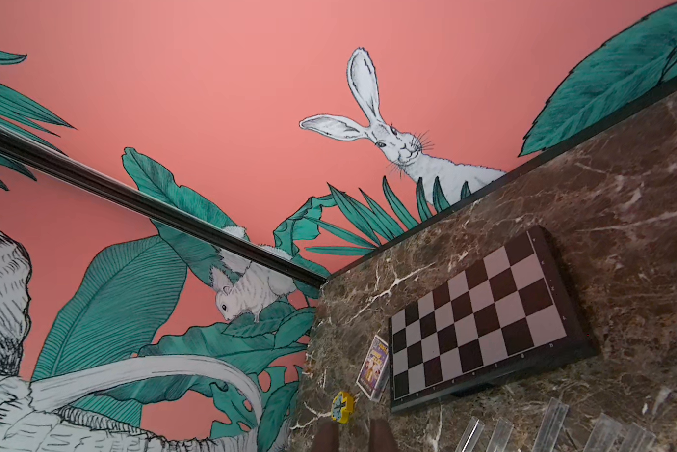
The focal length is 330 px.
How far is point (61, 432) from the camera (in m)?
0.608
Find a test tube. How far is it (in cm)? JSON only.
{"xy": [474, 429], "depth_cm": 39.0}
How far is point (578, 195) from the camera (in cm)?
39.5
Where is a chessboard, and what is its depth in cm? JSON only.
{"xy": [493, 328], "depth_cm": 38.9}
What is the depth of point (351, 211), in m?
0.704
